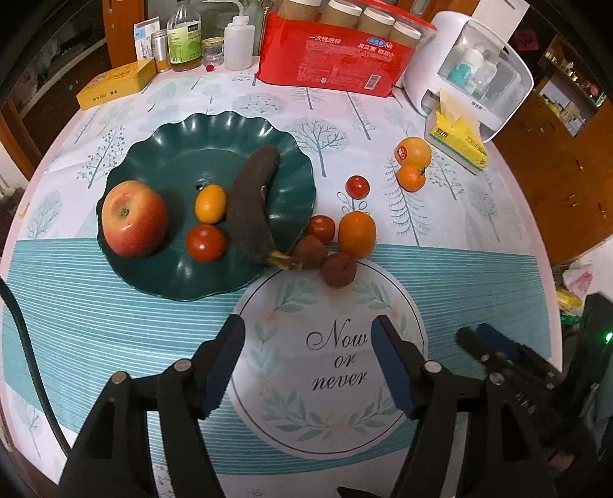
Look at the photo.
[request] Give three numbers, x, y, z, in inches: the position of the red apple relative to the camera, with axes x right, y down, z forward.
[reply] (-5.5, -1.3, 6.0)
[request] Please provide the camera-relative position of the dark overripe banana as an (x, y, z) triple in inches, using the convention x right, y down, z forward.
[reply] (-1.8, -1.9, 7.8)
